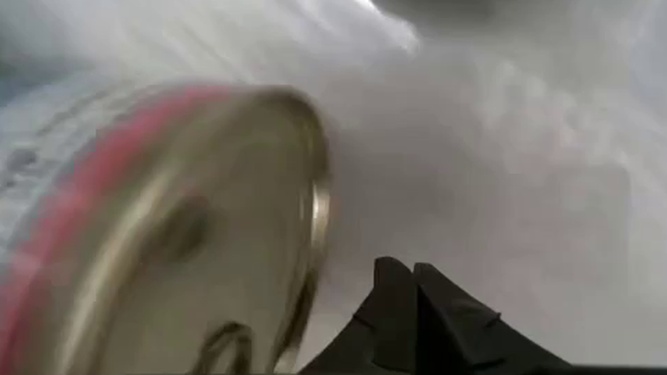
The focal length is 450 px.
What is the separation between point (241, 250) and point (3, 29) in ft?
0.32

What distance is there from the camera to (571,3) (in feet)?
0.32

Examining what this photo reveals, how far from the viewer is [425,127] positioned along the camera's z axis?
10.2cm

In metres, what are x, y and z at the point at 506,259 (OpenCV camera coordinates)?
(0.041, 0.017, 0.102)

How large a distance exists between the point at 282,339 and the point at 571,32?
0.10 meters

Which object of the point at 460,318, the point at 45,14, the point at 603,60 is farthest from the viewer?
the point at 45,14

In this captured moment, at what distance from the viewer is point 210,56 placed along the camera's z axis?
0.12 metres

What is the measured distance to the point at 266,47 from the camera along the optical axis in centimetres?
11.5

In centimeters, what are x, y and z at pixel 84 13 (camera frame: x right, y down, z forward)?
(-6.6, -4.6, 12.6)

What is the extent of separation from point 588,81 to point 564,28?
1.3 cm

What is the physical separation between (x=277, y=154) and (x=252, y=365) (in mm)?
55

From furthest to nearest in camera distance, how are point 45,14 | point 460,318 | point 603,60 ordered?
point 45,14
point 603,60
point 460,318

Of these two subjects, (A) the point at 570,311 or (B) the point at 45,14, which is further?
(B) the point at 45,14

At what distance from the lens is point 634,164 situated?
0.319 ft

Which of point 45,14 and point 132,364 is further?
point 45,14

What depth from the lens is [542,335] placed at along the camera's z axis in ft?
0.34

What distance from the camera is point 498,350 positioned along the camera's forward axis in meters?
0.06

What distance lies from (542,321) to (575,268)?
0.01m

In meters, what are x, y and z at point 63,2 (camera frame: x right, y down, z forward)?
(-0.072, -0.050, 0.127)

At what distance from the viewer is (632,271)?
0.328 ft

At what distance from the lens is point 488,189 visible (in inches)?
3.93

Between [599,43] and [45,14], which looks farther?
[45,14]

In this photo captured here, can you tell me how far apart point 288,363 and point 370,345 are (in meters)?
0.07
